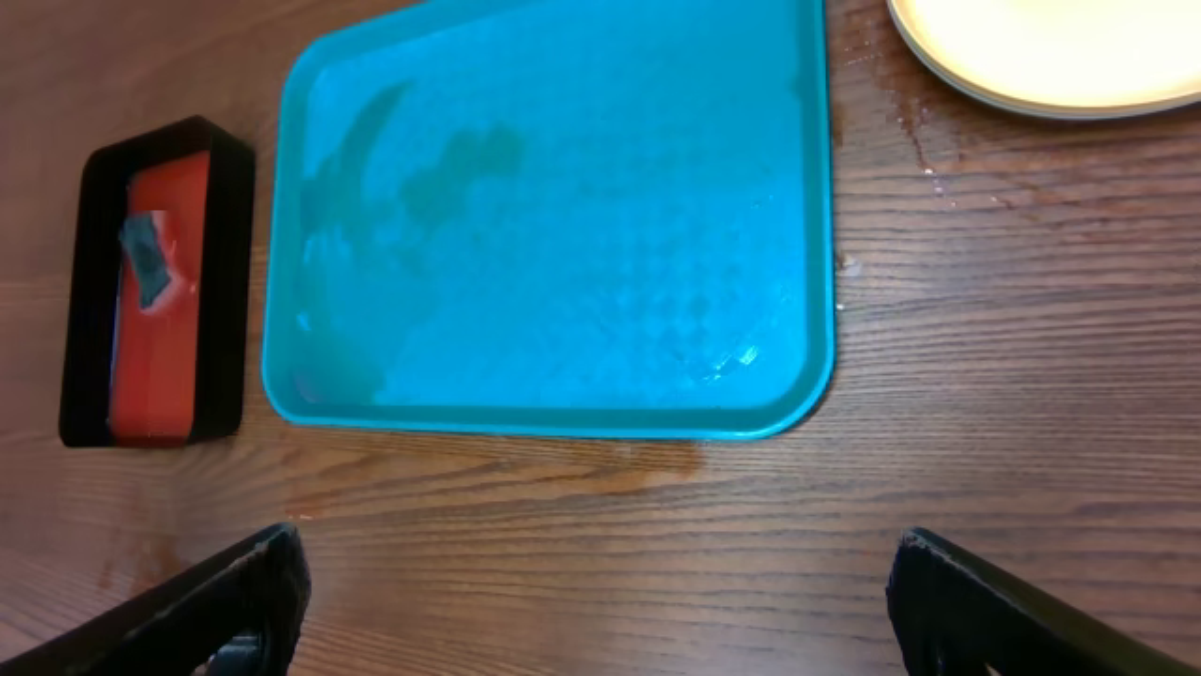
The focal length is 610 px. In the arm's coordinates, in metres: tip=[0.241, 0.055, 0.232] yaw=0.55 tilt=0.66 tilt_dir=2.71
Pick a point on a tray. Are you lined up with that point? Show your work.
Tray: at (563, 245)
Spot straight below the gripper: (782, 452)
Offset right in the image: about -0.130 m
Offset up in the image: about 0.122 m
Image right, in the arm's axes = (cos(yaw), sin(yaw)) = (cos(0.55), sin(0.55)) = (0.853, 0.523)
Image up, in the arm's axes = (-sin(yaw), cos(yaw)) = (-0.523, 0.853)
Move = offset right * image right + offset up * image up = -0.130 * (0.853, 0.523) + 0.122 * (-0.523, 0.853) = (-0.175, 0.036) m
Goal = tip + move = (0.241, 0.055) + (-0.175, 0.036) = (0.066, 0.091) m
Length of the move = sqrt((-0.175)^2 + 0.036^2) = 0.179 m
Lined up (within 0.02 m)? 0.179 >= 0.02, so no
